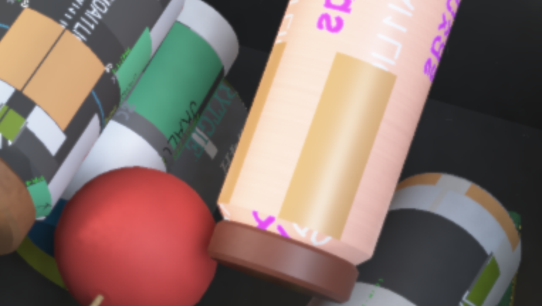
> Could you estimate how far the jar at (27,78) is from the camera?
(A) 55.3 cm
(B) 8.5 cm
(C) 29.6 cm
(D) 15.8 cm
(A)
> Would you say pixel (369,262) sits under 80 cm away from the camera?
(A) Yes
(B) No
(A)
> Is pixel (260,37) less than 200 cm from the camera?
(A) Yes
(B) No
(A)
